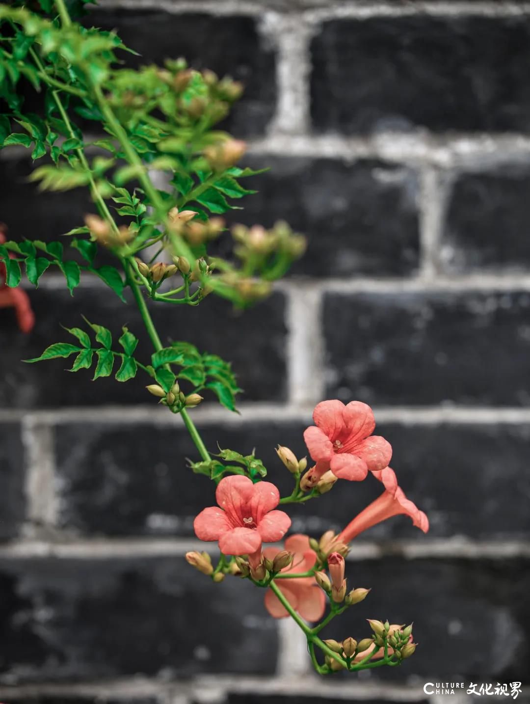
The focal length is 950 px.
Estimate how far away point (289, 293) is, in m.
0.981
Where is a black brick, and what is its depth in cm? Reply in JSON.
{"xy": [340, 212], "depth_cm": 97.6}
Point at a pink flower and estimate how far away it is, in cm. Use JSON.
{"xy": [243, 516], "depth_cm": 61.5}
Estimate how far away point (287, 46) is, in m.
0.956
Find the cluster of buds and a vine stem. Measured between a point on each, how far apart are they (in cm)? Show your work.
Cluster of buds: at (174, 396), depth ≈ 61.9 cm
Vine stem: at (157, 349), depth ≈ 63.7 cm
Gap in the image plane ≈ 3.3 cm
Depth gap = 63.7 - 61.9 = 1.8 cm
Total distance = sqrt(gap in the image plane^2 + depth gap^2) = sqrt(3.3^2 + 1.8^2) = 3.8 cm
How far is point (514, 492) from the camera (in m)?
0.994
